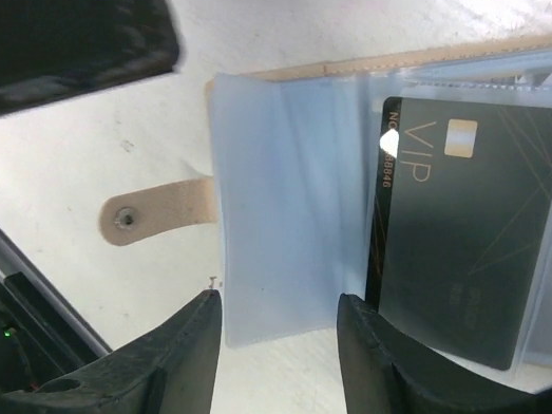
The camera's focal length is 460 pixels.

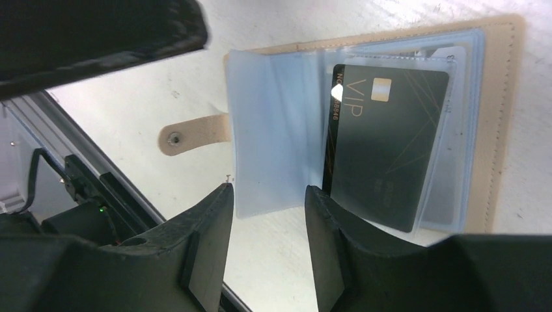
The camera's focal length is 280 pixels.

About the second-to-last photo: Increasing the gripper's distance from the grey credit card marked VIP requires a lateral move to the left.
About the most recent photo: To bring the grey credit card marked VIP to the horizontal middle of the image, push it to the left.
